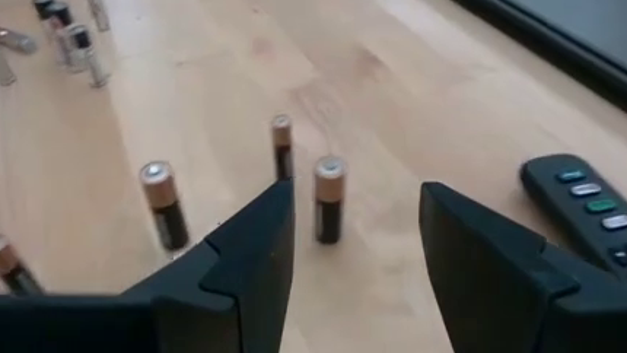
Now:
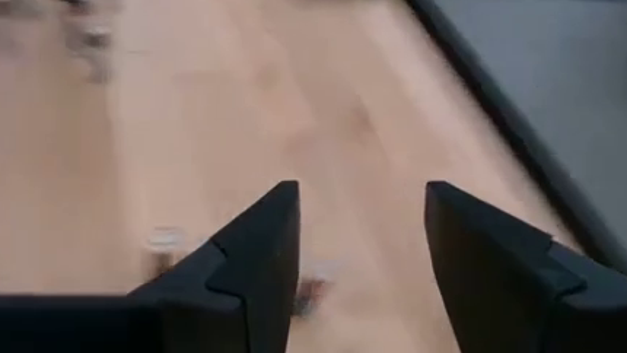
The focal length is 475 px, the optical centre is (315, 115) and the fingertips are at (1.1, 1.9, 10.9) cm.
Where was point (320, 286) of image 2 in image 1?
[350, 210]
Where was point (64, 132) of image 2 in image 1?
[70, 131]
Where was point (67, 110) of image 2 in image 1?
[71, 113]
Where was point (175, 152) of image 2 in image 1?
[179, 126]
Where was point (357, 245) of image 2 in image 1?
[385, 168]
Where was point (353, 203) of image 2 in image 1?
[373, 132]
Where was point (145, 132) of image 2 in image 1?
[147, 115]
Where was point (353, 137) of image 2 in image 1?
[363, 77]
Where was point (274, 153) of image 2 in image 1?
[279, 106]
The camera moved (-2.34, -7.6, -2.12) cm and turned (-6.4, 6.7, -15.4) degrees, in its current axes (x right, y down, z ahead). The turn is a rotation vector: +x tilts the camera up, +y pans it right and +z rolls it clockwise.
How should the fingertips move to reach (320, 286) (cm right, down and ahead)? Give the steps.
In image 1: (350, 210)
Lens distortion: small
With the camera's turn undone = (350, 210) rotated by (6.4, -6.7, 15.4) degrees = (276, 155)
Shift in y = 155 - 286 = -131 px
Pixels from centre = 155 - 115 = 40 px
Depth = (focal length * move down - pixels from centre * move ahead) / shift = (475 * (-7.6) - 40 * (-2.12)) / (-131) = (-3610 - (-84.8)) / (-131) = -3525.2 / (-131) = 26.9 cm
Right of the camera = (x - centre x) * depth / focal length = (320 - 315) * 26.9 / 475 = 0.3 cm
Down from the camera = (y - centre y) * depth / focal length = (286 - 115) * 26.9 / 475 = 9.7 cm
Offset = (right, down, depth) - fingertips = (0.3, 9.7, 26.9) - (1.1, 1.9, 10.9) = (-0.8, 7.8, 16.0) cm
Between the fingers? no
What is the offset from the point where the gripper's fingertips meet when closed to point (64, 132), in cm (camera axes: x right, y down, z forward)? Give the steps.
In image 1: (70, 131)
Lens distortion: small
With the camera's turn undone = (70, 131) rotated by (6.4, -6.7, 15.4) degrees = (5, -1)
Shift in y = -1 - 132 = -133 px
Pixels from centre = -1 - 115 = -116 px
Depth = (focal length * move down - pixels from centre * move ahead) / shift = (475 * (-7.6) - (-116) * (-2.12)) / (-133) = (-3610 - 245.92) / (-133) = -3855.92 / (-133) = 29.0 cm
Right of the camera = (x - centre x) * depth / focal length = (64 - 315) * 29.0 / 475 = -15.3 cm
Down from the camera = (y - centre y) * depth / focal length = (132 - 115) * 29.0 / 475 = 1.0 cm
Offset = (right, down, depth) - fingertips = (-15.3, 1.0, 29.0) - (1.1, 1.9, 10.9) = (-16.4, -0.9, 18.1) cm
Between the fingers? no
